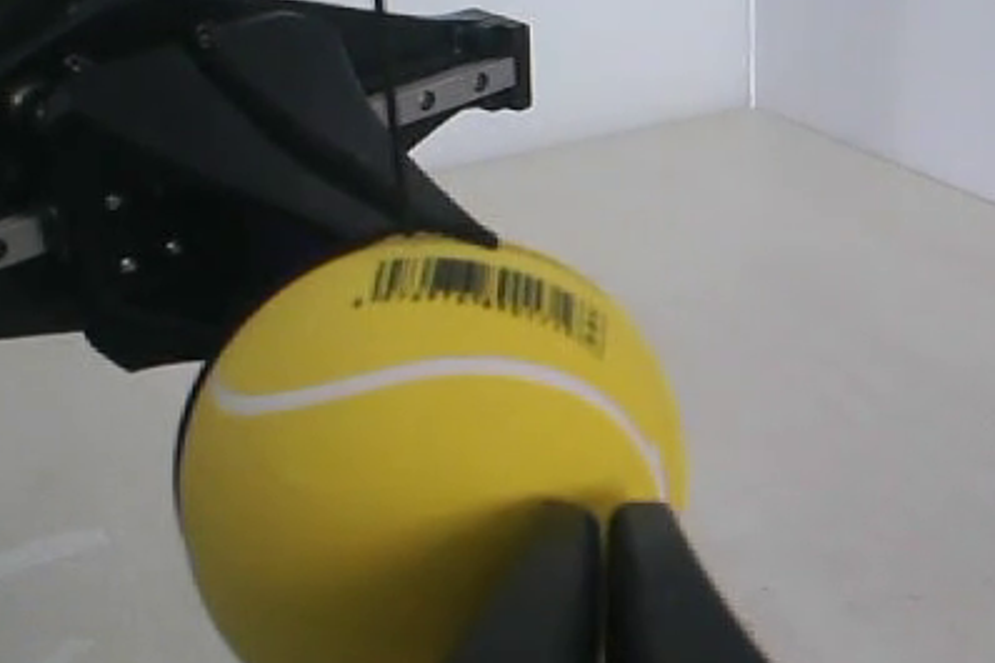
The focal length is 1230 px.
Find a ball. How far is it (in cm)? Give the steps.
Location: (396, 486)
Edges: (205, 603), (613, 302)
Span in the image = √((613 − 205)² + (603 − 302)²) = 507 px
Physical span ≈ 5.1 cm
Depth = focal length × physical span ÷ span in the image = 1230 × 5.1 ÷ 507 = 12.4 cm
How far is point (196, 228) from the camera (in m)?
0.201
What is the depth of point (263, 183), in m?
0.185
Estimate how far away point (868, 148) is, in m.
0.917
